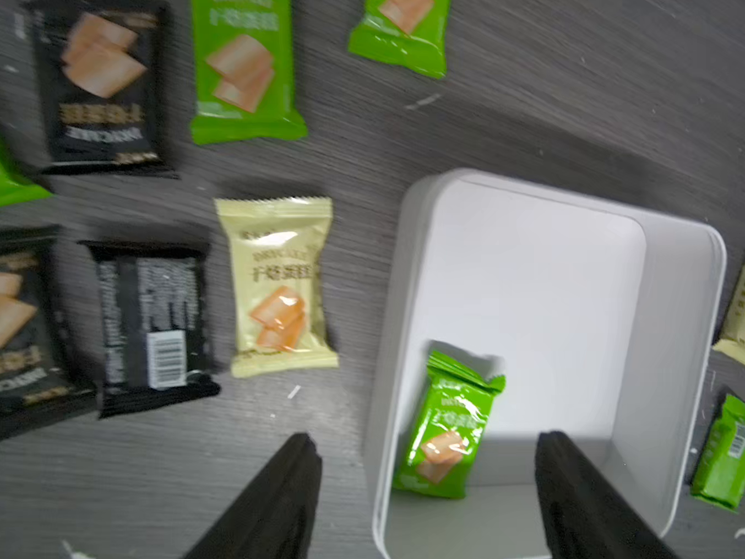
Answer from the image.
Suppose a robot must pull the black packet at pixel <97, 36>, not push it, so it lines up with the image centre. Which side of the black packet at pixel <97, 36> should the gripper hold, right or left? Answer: Right
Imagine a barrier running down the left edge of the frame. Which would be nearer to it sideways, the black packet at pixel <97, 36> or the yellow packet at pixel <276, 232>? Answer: The black packet
